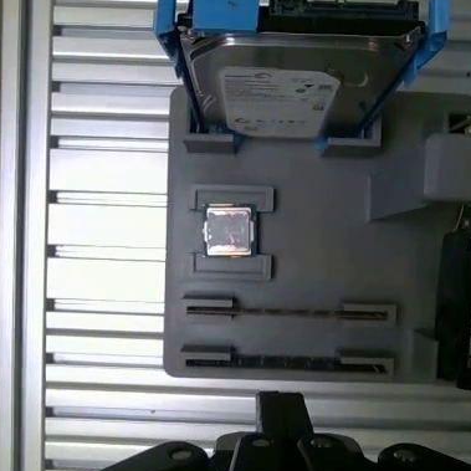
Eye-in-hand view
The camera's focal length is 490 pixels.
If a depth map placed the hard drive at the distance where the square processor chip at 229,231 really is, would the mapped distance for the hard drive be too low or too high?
too high
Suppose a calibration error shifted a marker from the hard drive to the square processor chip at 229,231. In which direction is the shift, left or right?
left
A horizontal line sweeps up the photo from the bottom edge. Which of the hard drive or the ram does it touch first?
the ram
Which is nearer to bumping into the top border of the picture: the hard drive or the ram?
the hard drive
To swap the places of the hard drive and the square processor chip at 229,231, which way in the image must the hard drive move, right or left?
left
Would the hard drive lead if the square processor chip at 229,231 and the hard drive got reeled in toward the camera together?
yes
